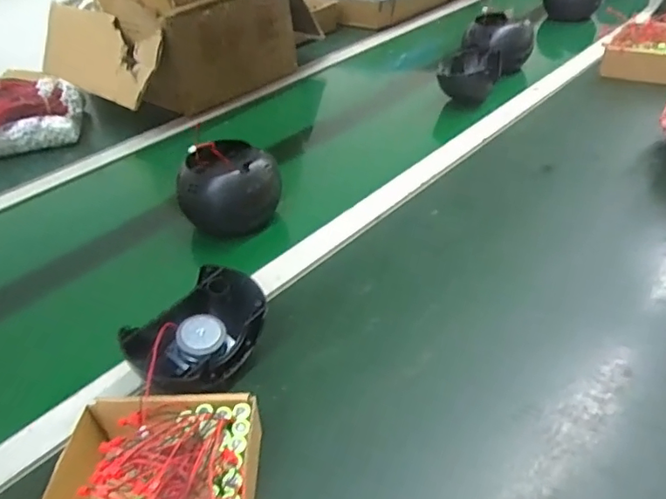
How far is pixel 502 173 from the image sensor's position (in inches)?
29.67

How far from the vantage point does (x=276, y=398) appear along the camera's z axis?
19.47 inches

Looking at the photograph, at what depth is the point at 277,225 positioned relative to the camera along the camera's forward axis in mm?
730

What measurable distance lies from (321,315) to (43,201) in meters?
0.537

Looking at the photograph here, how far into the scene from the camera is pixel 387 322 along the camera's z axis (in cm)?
55.6

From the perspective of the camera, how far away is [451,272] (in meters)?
0.614

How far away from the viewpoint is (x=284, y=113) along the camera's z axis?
43.94 inches

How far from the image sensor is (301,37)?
1.188 metres

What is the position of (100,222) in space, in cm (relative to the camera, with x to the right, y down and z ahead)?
(-42.6, -4.9, 95.4)

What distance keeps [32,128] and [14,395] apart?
1.470 feet

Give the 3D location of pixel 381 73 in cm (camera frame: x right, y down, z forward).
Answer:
(12.4, -44.9, 135.8)

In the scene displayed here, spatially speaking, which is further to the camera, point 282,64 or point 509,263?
point 282,64

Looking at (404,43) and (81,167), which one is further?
(404,43)

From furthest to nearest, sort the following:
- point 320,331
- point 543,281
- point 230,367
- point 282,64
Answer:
1. point 282,64
2. point 543,281
3. point 320,331
4. point 230,367

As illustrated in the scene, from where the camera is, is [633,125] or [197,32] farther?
[197,32]

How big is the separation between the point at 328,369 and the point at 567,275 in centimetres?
32.5

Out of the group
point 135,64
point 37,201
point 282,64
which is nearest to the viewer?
point 37,201

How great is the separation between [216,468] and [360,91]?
1.109 m

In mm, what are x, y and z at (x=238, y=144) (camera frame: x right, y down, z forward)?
(-129, -144, 718)

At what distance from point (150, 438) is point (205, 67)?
79.8 cm

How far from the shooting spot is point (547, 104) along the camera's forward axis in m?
0.912

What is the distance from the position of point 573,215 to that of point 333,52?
2.528 ft

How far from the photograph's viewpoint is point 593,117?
861mm
